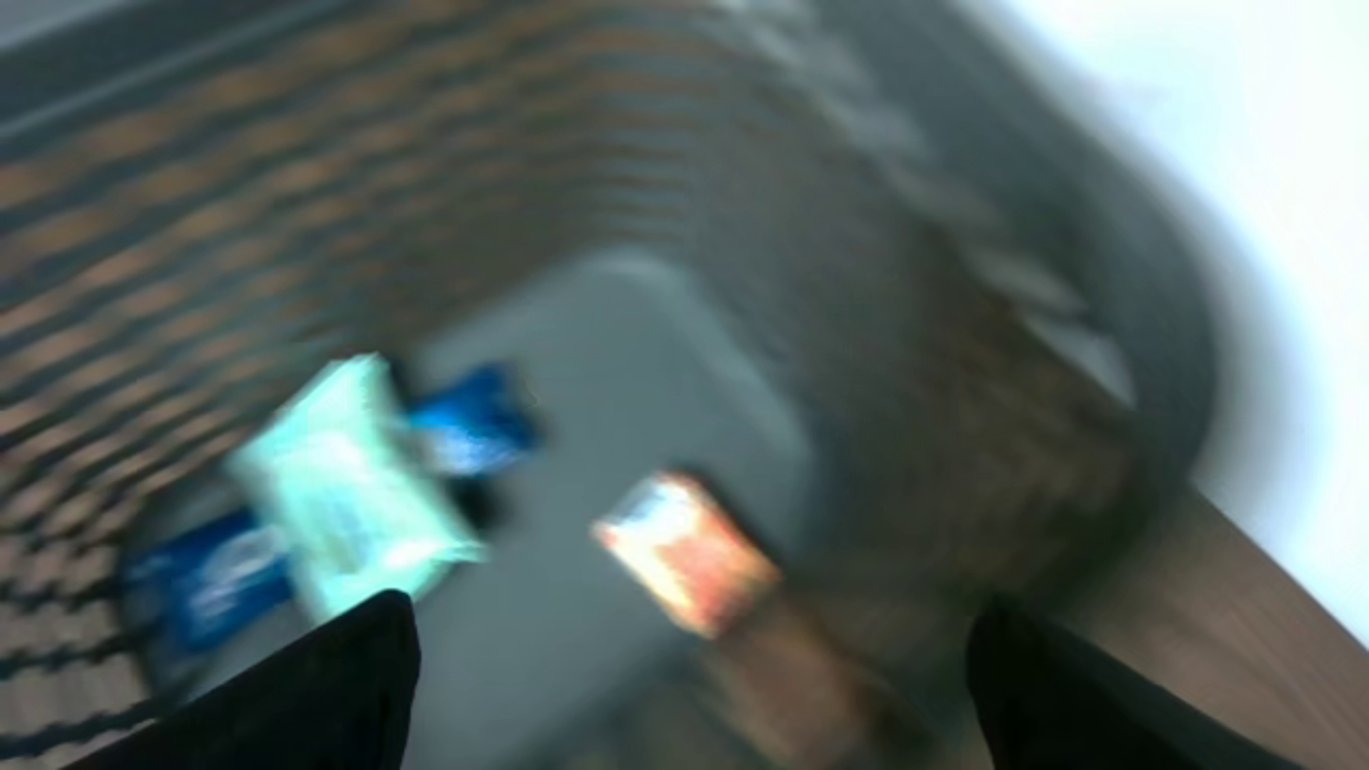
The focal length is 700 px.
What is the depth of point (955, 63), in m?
0.203
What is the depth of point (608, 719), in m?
0.350
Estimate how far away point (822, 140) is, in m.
0.265
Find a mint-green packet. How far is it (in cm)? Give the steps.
Pixel: (339, 484)
Opposite edges: (295, 395), (402, 588)
Size in the image = √((402 − 295)² + (588 − 395)²) = 221 px
Real size ≈ 11.6 cm
Depth = focal length × real size ÷ size in the image = 700 × 11.6 ÷ 221 = 36.7 cm
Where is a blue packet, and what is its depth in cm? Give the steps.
Pixel: (473, 426)
Opposite edges: (423, 452), (519, 404)
Size in the image = √((519 − 423)² + (452 − 404)²) = 107 px
Real size ≈ 5.7 cm
Depth = focal length × real size ÷ size in the image = 700 × 5.7 ÷ 107 = 37.3 cm
